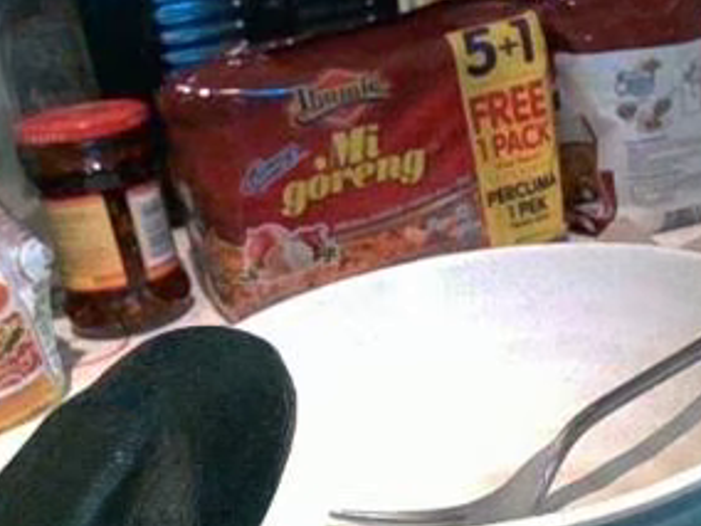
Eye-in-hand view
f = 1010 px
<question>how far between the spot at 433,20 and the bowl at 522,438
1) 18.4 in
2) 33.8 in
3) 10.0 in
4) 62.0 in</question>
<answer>3</answer>
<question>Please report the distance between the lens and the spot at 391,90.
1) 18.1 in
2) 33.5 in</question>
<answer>1</answer>
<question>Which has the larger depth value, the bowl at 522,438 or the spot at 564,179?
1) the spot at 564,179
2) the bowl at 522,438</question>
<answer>1</answer>
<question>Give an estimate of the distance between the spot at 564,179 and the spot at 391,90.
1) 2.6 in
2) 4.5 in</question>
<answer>2</answer>
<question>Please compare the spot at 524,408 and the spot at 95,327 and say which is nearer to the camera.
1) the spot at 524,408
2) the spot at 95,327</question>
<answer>1</answer>
